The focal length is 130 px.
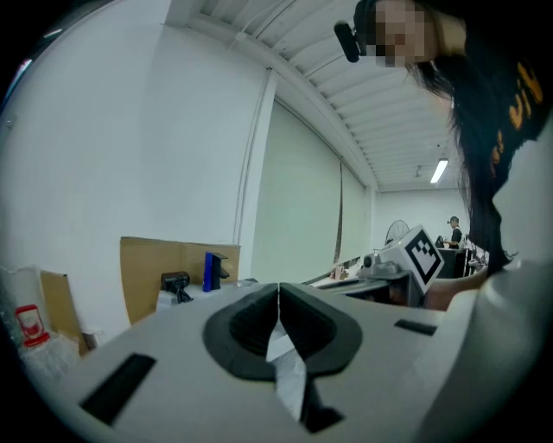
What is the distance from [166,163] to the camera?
49.1cm

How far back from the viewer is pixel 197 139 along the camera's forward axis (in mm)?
581

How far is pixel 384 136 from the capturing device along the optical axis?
1.682 m

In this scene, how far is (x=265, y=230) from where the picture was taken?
42.37 inches

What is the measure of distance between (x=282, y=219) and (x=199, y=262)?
789 mm

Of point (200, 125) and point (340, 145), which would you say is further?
point (340, 145)

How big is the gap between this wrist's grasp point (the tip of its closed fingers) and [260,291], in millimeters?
25

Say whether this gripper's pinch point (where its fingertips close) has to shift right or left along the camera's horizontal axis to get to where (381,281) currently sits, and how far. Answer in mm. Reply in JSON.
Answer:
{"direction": "right", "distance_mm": 115}

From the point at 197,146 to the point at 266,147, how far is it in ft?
2.116

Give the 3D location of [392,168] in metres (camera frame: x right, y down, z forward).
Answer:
(2.846, -1.297, 2.481)

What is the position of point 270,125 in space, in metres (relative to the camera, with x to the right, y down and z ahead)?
(-0.066, -0.919, 1.102)

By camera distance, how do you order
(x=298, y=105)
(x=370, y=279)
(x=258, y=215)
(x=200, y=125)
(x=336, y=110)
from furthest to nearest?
(x=336, y=110) → (x=298, y=105) → (x=258, y=215) → (x=200, y=125) → (x=370, y=279)

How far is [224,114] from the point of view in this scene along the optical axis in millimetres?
665

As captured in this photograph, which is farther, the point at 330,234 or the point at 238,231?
the point at 330,234

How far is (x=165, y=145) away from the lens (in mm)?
476

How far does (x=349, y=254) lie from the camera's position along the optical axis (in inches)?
95.69

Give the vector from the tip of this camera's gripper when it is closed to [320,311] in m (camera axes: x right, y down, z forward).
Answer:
(0.016, -0.002, -0.047)

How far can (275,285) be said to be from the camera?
10.7 cm

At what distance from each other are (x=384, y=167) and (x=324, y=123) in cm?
221.4

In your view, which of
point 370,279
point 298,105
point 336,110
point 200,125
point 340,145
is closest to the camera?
point 370,279

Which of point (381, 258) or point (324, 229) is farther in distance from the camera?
point (324, 229)

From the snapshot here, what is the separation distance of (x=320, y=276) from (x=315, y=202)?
3.291 ft

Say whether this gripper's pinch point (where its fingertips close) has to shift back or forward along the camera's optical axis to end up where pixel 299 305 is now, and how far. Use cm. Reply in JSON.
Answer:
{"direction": "back", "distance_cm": 2.8}

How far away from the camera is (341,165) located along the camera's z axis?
216.7 cm

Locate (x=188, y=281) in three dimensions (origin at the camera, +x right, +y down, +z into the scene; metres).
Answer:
(-0.404, 0.278, 0.494)

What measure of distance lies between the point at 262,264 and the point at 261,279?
13.8 centimetres

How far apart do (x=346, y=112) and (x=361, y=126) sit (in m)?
0.404
